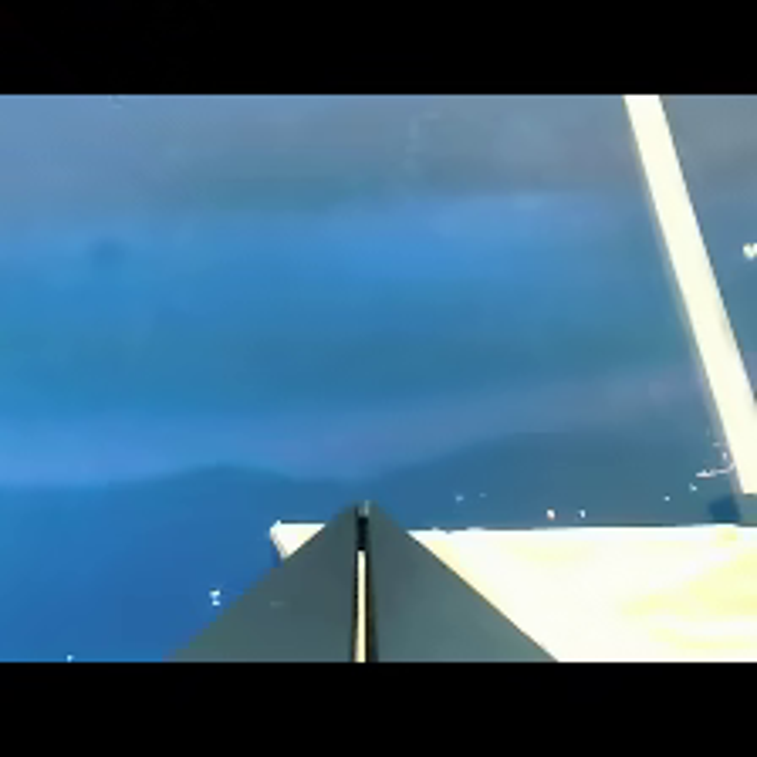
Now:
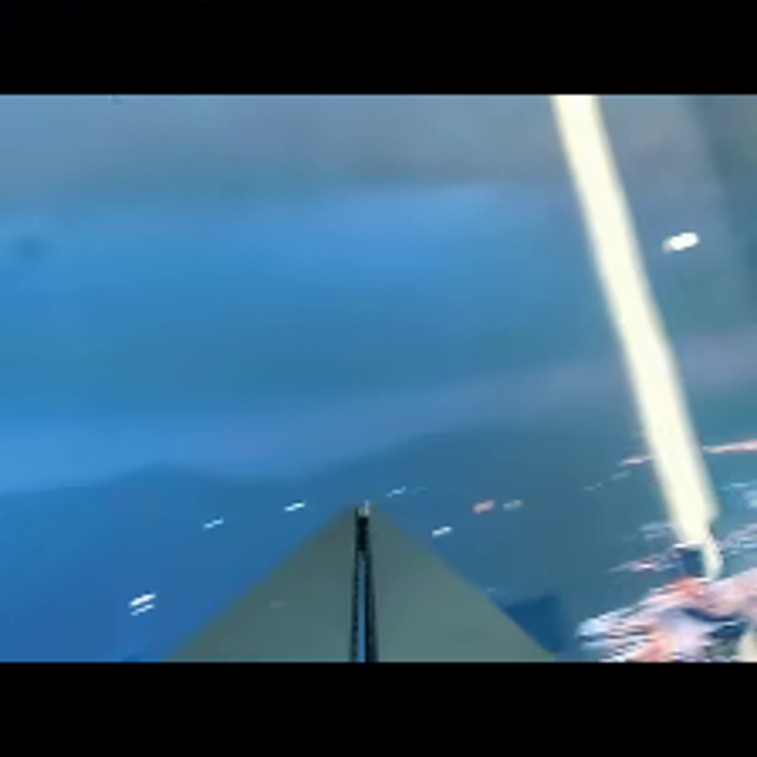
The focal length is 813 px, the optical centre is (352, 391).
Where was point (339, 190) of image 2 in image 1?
[430, 188]
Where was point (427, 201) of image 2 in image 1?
[519, 199]
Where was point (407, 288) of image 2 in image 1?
[496, 288]
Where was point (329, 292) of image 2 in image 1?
[418, 290]
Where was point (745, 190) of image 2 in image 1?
out of view
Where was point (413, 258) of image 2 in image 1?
[504, 257]
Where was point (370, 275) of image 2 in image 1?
[459, 274]
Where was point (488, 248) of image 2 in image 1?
[581, 247]
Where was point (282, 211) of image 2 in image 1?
[372, 209]
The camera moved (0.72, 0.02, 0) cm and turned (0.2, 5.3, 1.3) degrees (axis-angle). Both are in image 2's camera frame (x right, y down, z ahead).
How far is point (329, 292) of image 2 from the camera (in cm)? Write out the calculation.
Match in image 1: (418, 290)
Lens distortion: small
With the camera's turn undone = (418, 290) rotated by (-0.2, -5.3, -1.3) degrees = (340, 293)
Shift in x = 340 - 329 = 11 px
Pixels from centre = 340 - 352 = -12 px
Depth = (focal length * move right - pixels from centre * move ahead) / shift = (813 * 0.72 - (-12) * 0) / 11 = (585.36 - 0) / 11 = 585.36 / 11 = 53.2 cm
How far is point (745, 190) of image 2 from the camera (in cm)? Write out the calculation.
Match in image 1: out of view, so can't triangulate
Depth by eye ~ 66.3 cm
